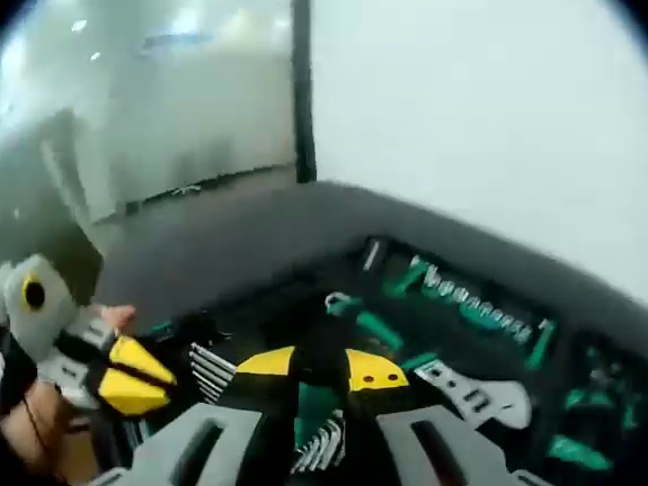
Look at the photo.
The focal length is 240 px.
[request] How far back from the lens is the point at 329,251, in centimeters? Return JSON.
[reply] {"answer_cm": 29.1}
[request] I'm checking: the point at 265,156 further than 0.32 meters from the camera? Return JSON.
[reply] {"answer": true}
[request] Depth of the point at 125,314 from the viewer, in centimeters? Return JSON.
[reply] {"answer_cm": 14.8}
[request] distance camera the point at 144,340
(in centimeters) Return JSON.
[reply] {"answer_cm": 16.6}
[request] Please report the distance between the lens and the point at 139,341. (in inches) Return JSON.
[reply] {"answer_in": 6.4}
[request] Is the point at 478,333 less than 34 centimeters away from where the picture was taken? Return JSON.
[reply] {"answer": true}
